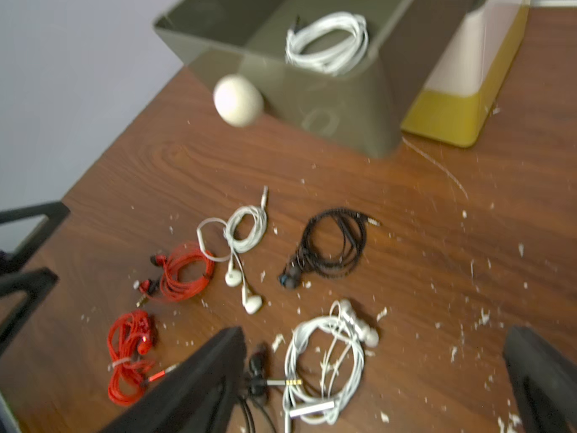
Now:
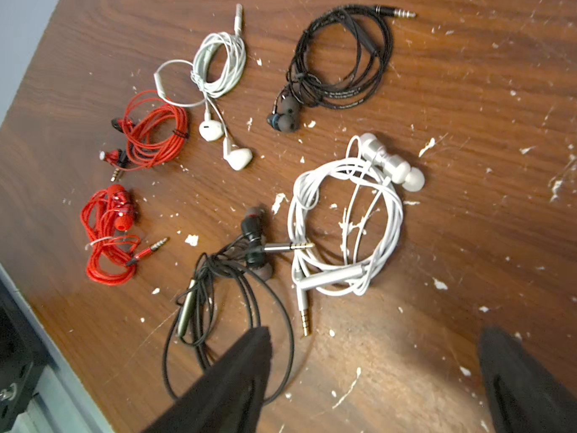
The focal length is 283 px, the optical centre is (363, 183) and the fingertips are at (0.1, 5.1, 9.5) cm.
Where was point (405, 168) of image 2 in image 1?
[367, 330]
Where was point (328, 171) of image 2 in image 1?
[317, 324]
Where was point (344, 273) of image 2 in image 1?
[321, 406]
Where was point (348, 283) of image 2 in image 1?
[323, 413]
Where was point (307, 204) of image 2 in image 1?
[300, 348]
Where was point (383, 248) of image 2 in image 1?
[349, 387]
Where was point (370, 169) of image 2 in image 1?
[345, 327]
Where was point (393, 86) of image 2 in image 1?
[364, 267]
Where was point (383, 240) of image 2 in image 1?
[349, 381]
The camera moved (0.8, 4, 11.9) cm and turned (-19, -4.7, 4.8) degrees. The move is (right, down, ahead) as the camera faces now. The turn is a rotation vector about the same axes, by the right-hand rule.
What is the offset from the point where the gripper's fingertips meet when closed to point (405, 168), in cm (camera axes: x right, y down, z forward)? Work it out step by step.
Same point in image 1: (367, 330)
Lens distortion: small, but non-square pixels can throw off triangulation
Depth ≈ 15.7 cm
Right of the camera = (x - centre x) · depth / focal length = (405 - 363) · 15.7 / 283 = 2.3 cm
Down from the camera = (y - centre y) · depth / focal length = (168 - 183) · 15.7 / 283 = -0.8 cm
Offset = (right, down, depth) - fingertips = (2.3, -0.8, 15.7) - (0.1, 5.1, 9.5) = (2.2, -5.9, 6.2) cm
Would closing now pinch that exact spot? no
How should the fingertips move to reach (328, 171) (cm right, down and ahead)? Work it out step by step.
Same point in image 1: (317, 324)
Lens distortion: small, but non-square pixels can throw off triangulation
Depth ≈ 17.9 cm
Right of the camera = (x - centre x) · depth / focal length = (328 - 363) · 17.9 / 283 = -2.2 cm
Down from the camera = (y - centre y) · depth / focal length = (171 - 183) · 17.9 / 283 = -0.8 cm
Offset = (right, down, depth) - fingertips = (-2.2, -0.8, 17.9) - (0.1, 5.1, 9.5) = (-2.3, -5.9, 8.4) cm
Would closing now pinch that exact spot? no
